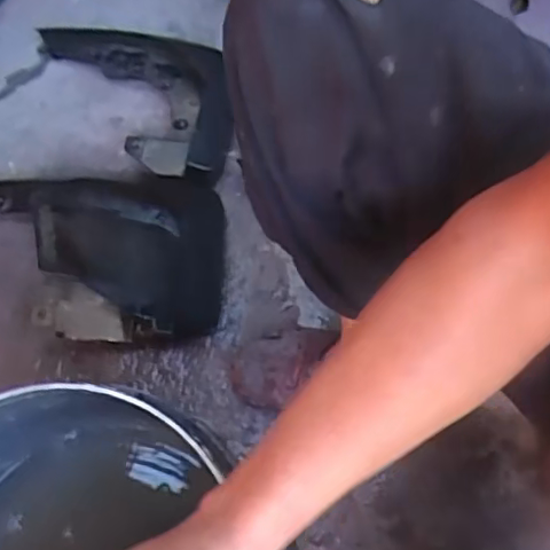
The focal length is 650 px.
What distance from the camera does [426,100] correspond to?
394 mm

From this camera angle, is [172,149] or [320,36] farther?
[172,149]

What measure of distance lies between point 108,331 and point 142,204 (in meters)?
0.190

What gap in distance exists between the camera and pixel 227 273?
89.8 centimetres

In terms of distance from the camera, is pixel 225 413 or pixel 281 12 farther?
pixel 225 413

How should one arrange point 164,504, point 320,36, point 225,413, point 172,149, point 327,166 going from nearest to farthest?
point 320,36 < point 327,166 < point 164,504 < point 225,413 < point 172,149

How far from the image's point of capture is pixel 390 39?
384 mm

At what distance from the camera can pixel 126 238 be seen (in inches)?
35.01

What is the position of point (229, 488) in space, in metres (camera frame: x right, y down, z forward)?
(-0.025, 0.121, 0.363)

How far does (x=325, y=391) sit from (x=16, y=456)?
1.097ft

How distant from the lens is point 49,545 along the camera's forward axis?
1.832 ft

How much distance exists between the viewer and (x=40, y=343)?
86.4 cm

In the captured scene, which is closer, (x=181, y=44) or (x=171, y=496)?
(x=171, y=496)

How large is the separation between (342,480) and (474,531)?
1.483 ft

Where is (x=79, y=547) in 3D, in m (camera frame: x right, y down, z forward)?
(-0.170, 0.238, 0.563)

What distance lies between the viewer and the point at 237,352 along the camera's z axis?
828mm

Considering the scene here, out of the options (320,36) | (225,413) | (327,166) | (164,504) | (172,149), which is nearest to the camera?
(320,36)

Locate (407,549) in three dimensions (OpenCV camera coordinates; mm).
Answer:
(152, 315, 723)

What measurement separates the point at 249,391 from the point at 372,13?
0.520 metres

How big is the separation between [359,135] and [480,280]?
12.8cm

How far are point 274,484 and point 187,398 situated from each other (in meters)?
0.483

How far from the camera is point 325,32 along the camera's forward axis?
1.265 feet

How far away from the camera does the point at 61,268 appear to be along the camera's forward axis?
824mm
